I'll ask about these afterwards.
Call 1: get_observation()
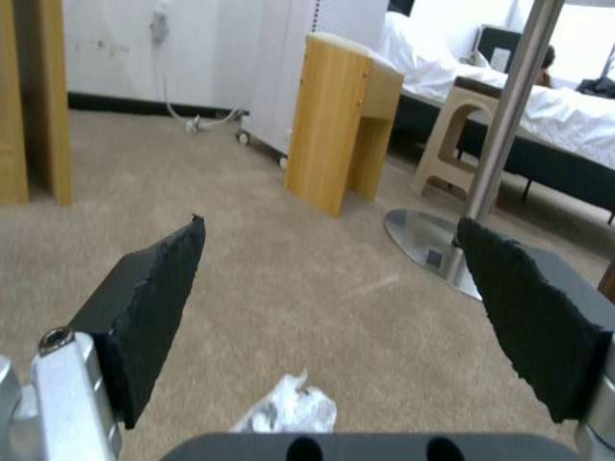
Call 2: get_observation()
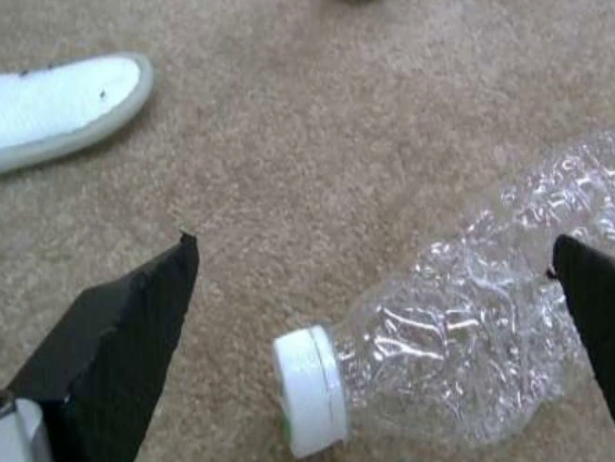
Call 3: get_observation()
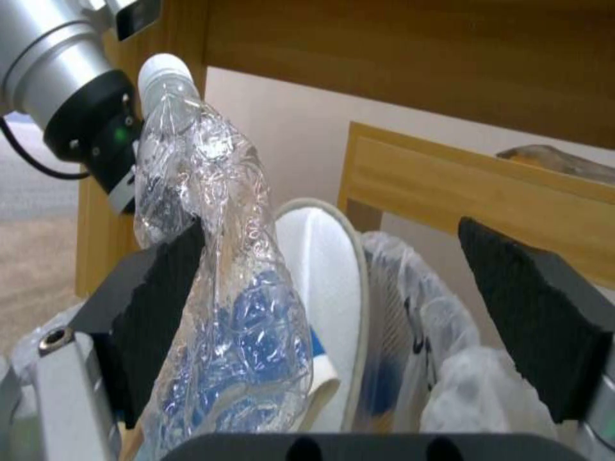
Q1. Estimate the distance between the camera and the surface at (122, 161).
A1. 22.7 cm

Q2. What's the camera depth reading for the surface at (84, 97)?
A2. 21.4 cm

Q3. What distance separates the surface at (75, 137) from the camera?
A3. 21.7 cm

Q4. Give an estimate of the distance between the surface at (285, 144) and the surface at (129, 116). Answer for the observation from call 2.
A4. 10.7 cm

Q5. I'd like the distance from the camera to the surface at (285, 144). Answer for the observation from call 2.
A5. 30.5 cm

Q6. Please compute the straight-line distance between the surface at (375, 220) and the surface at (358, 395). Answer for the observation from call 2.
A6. 10.2 cm

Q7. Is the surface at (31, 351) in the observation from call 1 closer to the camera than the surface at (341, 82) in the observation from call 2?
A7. no

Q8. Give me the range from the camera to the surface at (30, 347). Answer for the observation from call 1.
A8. 41.5 cm

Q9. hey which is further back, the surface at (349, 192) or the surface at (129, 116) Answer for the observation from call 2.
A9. the surface at (129, 116)

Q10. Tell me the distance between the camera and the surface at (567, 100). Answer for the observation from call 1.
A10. 161.2 cm

